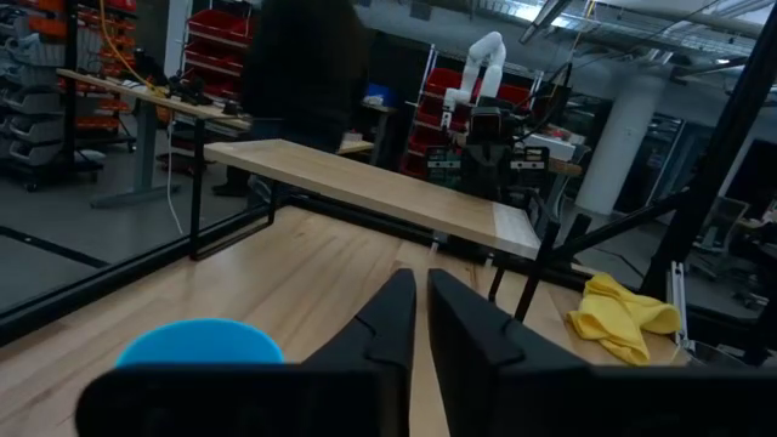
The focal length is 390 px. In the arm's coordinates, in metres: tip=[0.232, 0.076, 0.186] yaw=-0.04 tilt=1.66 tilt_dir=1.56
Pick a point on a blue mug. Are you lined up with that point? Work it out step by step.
Blue mug: pixel (199, 342)
Going straight down, the gripper lands: below the picture
Gap right in the picture ~ -0.106 m
Gap up in the picture ~ 0.117 m
Picture right, in the arm's axes = (cos(yaw), sin(yaw)) = (cos(-0.04), sin(-0.04)) = (0.999, -0.040)
Picture up, in the arm's axes = (-sin(yaw), cos(yaw)) = (0.040, 0.999)
Move = gap right * picture right + gap up * picture up = -0.106 * (0.999, -0.040) + 0.117 * (0.040, 0.999) = (-0.101, 0.121) m
Goal = tip + move = (0.232, 0.076) + (-0.101, 0.121) = (0.131, 0.197) m
Length of the move = sqrt((-0.101)**2 + 0.121**2) = 0.158 m
Lined up (within 0.02 m)? 0.158 >= 0.02, so no
